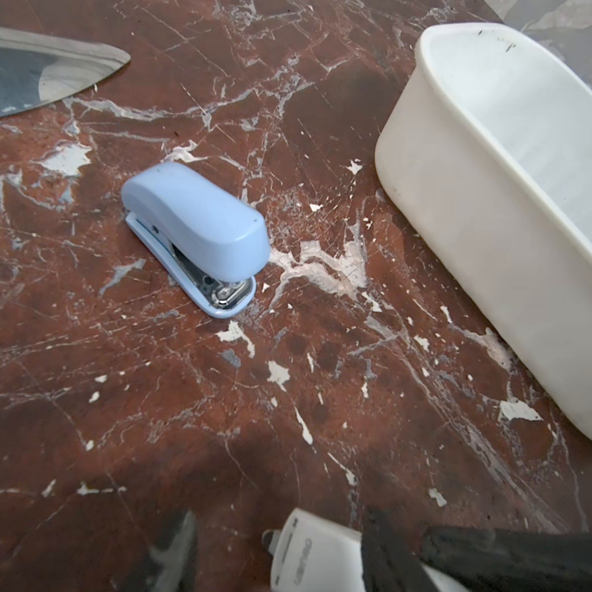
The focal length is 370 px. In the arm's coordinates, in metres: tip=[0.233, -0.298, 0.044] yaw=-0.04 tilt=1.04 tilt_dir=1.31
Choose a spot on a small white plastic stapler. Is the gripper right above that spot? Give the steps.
Small white plastic stapler: at (315, 578)
Where the gripper would land: (236, 537)
Error right in the picture ≈ 0.016 m
Error up in the picture ≈ -0.010 m
Picture right, in the arm's axes = (cos(yaw), sin(yaw)) = (cos(-0.04), sin(-0.04)) = (0.999, -0.040)
Picture up, in the arm's axes = (-sin(yaw), cos(yaw)) = (0.040, 0.999)
Move = error right × picture right + error up × picture up = 0.016 × (0.999, -0.040) + (-0.010) × (0.040, 0.999) = (0.016, -0.011) m
Goal = tip + move = (0.233, -0.298) + (0.016, -0.011) = (0.249, -0.309) m
Distance to move = √(0.016² + (-0.011)²) = 0.019 m
Lined up (within 0.02 m)? 0.019 < 0.02, so yes
